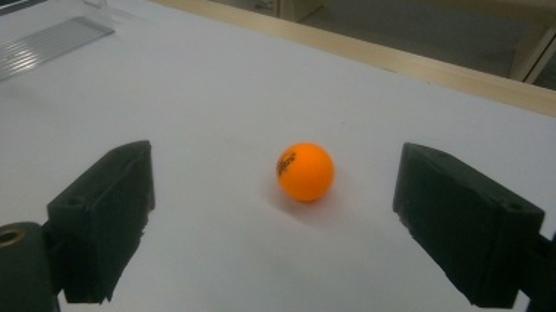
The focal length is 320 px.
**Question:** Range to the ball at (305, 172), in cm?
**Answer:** 21.0

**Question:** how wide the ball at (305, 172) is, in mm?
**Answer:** 38

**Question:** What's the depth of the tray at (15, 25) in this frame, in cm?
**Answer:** 35.0

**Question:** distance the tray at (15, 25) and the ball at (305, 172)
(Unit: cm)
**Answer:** 35.7

